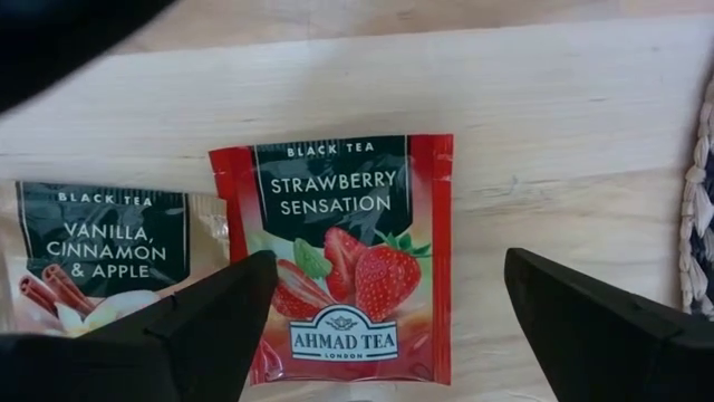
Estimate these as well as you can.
For a straight-on approach to the red tea sachet at (340, 201), shift the end effector 0.015 metres left and 0.021 metres up.
